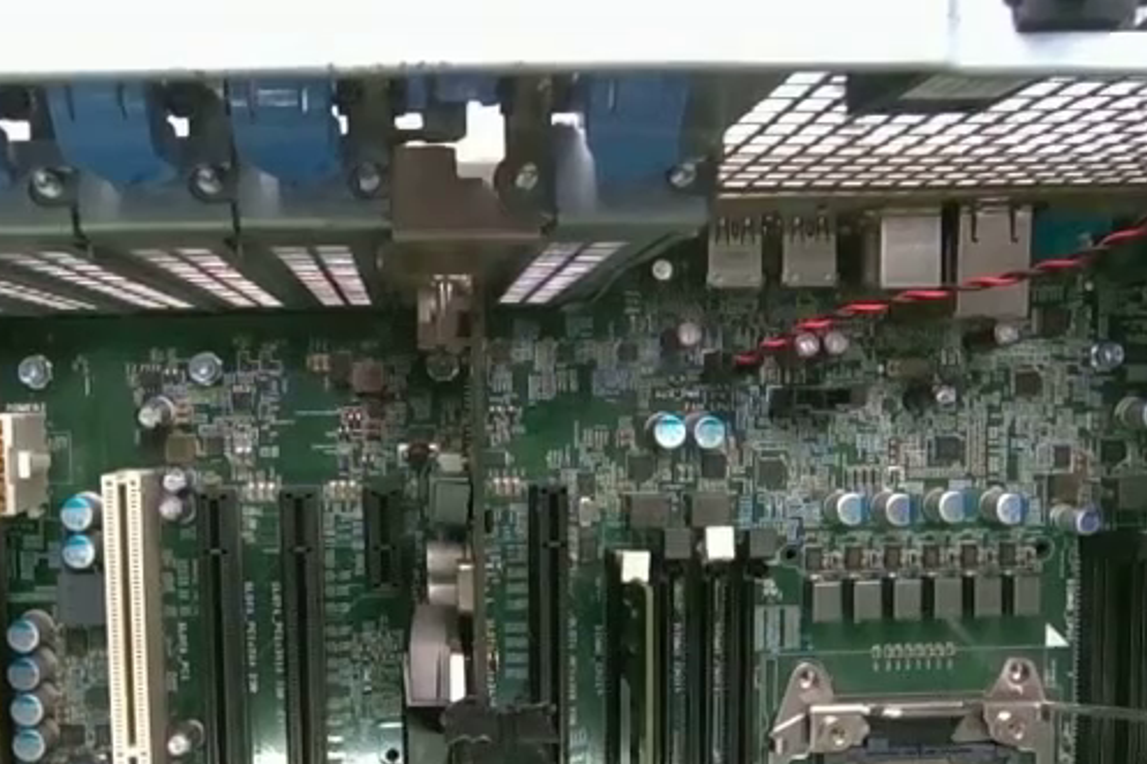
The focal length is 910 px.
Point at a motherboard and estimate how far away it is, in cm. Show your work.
Position in the image: (781, 587)
Endpoints: (6, 558), (1095, 591)
Size in pixels = √((1095 − 6)² + (591 − 558)²) = 1089 px
True size ≈ 27.7 cm
Depth = focal length × true size / size in pixels = 910 × 27.7 / 1089 = 23.1 cm
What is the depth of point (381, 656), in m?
0.23
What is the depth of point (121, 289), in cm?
17.1
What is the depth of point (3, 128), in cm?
10.9
